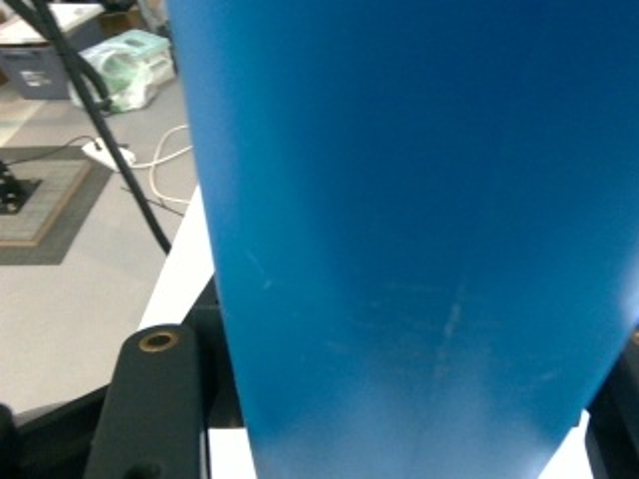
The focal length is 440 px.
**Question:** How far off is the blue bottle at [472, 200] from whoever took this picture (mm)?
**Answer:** The blue bottle at [472, 200] sits about 39 millimeters away.

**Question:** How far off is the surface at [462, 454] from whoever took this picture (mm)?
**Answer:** The surface at [462, 454] sits about 65 millimeters away.

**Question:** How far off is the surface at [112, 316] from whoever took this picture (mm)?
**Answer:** The surface at [112, 316] sits about 1269 millimeters away.

